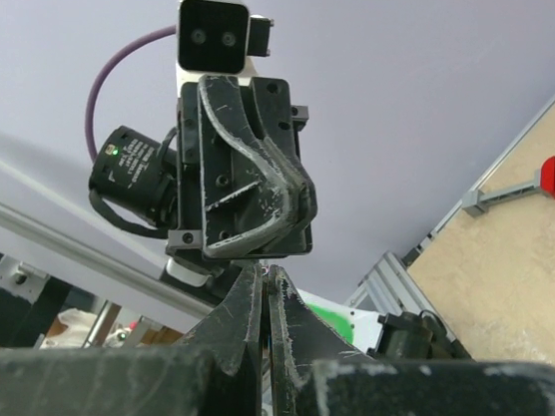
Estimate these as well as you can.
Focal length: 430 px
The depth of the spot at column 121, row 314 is 124 centimeters.
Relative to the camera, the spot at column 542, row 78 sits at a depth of 76 centimeters.
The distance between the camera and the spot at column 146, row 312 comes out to 97 centimeters.
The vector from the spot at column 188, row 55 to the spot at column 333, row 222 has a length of 65 centimeters.
